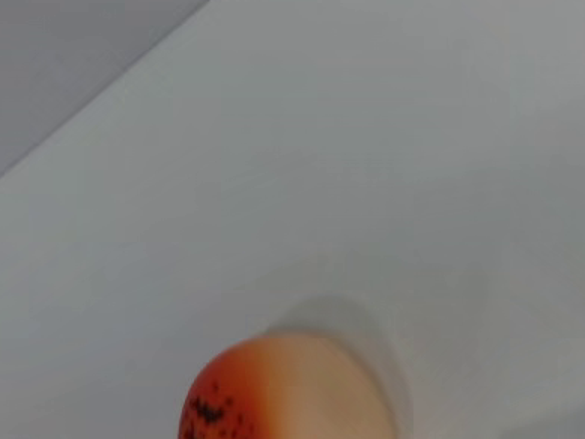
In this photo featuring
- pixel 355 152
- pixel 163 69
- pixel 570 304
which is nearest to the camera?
pixel 570 304

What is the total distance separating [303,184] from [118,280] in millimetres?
87

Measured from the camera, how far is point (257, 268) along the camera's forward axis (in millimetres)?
287

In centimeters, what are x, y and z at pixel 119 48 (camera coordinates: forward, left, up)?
(32.1, 6.2, 6.1)

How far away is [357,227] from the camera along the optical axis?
266 mm

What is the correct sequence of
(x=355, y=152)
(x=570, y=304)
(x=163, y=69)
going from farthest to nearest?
(x=163, y=69) > (x=355, y=152) > (x=570, y=304)

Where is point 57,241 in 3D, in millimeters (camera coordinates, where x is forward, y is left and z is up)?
(351, 92, -9)

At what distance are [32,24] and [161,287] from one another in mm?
97

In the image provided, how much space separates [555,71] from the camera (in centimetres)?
23.5

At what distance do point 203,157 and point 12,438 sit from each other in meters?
0.140

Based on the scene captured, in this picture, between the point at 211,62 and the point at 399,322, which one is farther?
the point at 211,62

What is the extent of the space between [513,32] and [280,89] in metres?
0.078

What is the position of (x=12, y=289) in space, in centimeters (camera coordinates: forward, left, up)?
(36.5, 11.4, -2.9)

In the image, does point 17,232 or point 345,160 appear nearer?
point 345,160

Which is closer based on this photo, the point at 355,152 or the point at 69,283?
the point at 355,152

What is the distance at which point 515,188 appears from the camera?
0.238m

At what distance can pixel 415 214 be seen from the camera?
254 mm

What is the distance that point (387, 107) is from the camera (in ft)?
0.871

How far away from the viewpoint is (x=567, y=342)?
8.81 inches

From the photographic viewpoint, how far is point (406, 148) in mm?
259

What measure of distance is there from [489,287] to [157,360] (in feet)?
0.404

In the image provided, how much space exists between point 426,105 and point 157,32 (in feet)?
0.366

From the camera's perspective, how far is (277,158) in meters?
0.288
